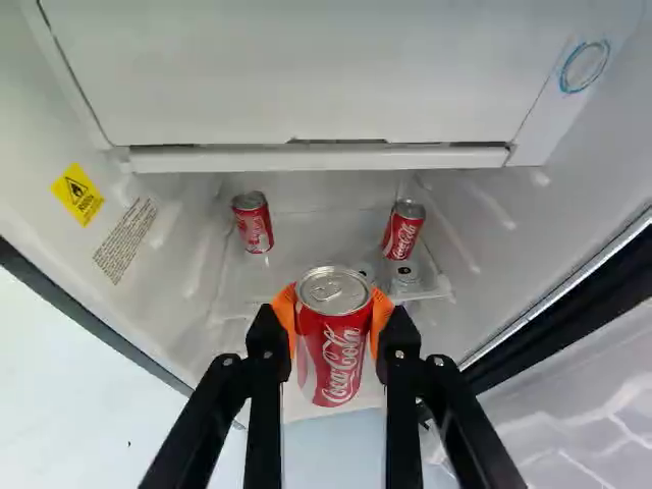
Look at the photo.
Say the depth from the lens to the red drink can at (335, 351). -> Around 0.165 meters.
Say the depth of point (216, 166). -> Around 0.202 meters.
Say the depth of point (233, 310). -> Around 0.372 meters.
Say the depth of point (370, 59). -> Around 0.156 meters.
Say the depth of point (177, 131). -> Around 0.172 meters.
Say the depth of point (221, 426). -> Around 0.106 meters.
